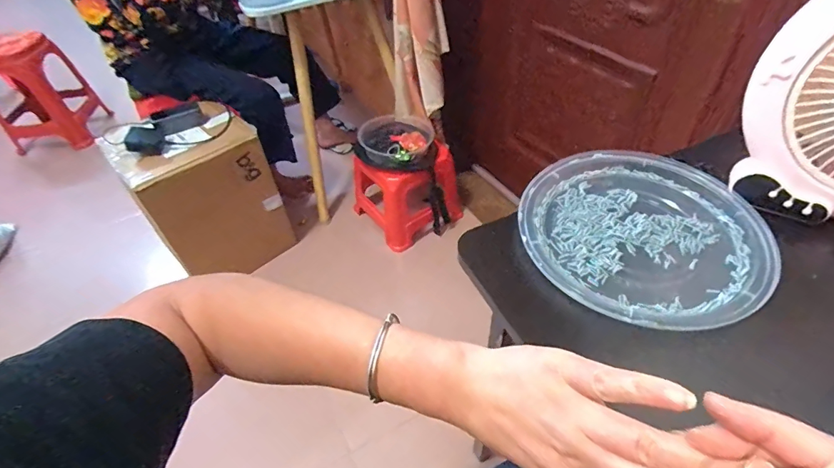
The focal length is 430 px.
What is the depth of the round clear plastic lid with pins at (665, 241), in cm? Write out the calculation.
Opposite edges: (524, 190), (775, 290)
Real size ≈ 27.9 cm
Size in pixels = sqrt((775 - 524)^2 + (290 - 190)^2) = 270 px
Distance from the camera = focal length * real size / size in pixels = 430 * 27.9 / 270 = 44.4 cm
